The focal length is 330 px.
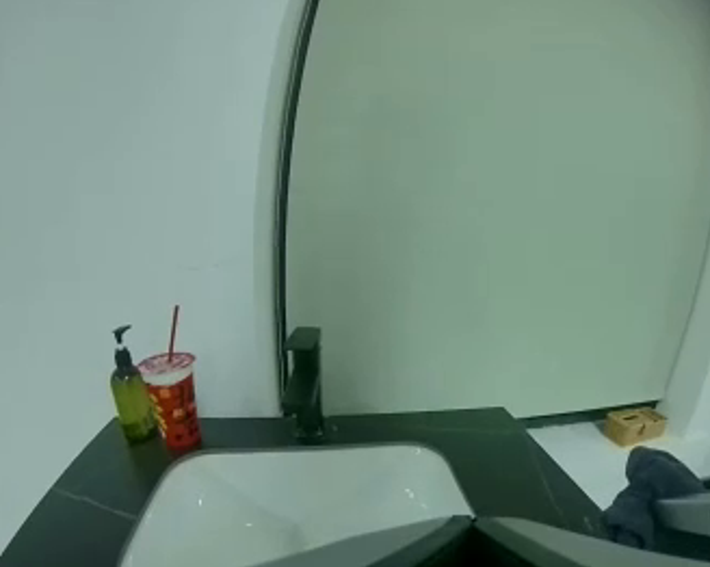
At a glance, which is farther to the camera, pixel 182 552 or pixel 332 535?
pixel 332 535

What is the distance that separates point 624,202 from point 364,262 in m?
0.81

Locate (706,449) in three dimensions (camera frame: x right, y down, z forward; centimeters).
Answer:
(153.9, 68.7, 76.3)

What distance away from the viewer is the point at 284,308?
81.1cm

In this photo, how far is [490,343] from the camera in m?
0.84

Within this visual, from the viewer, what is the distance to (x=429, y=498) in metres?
0.40

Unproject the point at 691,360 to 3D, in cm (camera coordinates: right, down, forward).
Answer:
(130.8, 24.2, 81.5)

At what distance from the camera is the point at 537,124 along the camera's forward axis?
76.4cm

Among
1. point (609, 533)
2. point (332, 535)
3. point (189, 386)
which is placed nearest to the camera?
point (609, 533)

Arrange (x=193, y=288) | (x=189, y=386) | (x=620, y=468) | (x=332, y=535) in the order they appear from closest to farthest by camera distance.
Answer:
(x=332, y=535) → (x=189, y=386) → (x=193, y=288) → (x=620, y=468)

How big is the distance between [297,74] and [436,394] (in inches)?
34.55

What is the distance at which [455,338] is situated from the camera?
0.84 metres

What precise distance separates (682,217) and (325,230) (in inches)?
47.42

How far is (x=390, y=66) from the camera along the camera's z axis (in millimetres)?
744

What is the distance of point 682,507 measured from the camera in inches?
4.63

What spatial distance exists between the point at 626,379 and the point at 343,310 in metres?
1.05

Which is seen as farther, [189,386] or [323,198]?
[323,198]

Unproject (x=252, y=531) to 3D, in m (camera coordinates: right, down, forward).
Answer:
(-0.170, 0.334, 0.392)

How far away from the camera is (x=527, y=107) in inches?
29.82

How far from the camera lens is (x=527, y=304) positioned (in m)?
0.83

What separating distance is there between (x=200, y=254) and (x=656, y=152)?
1.30 m

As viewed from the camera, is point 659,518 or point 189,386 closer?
point 659,518

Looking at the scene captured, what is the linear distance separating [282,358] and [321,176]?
43.6 cm
